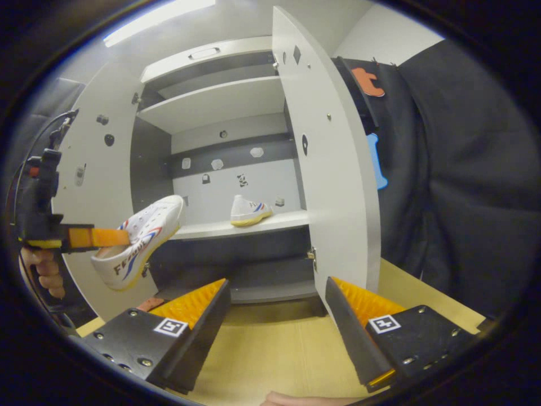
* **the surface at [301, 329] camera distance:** 0.36 m
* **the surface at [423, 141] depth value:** 0.70 m
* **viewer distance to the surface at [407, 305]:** 0.35 m
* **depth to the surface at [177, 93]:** 0.57 m
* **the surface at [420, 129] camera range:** 0.70 m
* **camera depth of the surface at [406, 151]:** 0.72 m
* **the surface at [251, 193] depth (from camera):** 0.70 m
